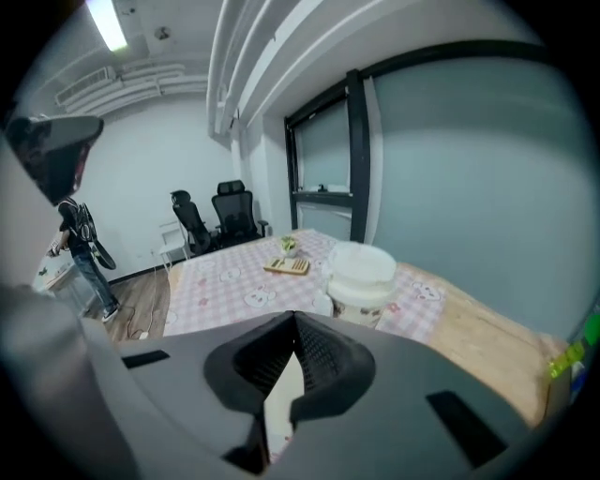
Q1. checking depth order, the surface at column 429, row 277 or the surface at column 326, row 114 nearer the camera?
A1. The surface at column 429, row 277.

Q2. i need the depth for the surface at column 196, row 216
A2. About 1410 mm.

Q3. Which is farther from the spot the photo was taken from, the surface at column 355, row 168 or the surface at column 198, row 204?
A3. The surface at column 198, row 204.

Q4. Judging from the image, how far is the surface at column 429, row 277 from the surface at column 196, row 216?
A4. About 1959 mm.

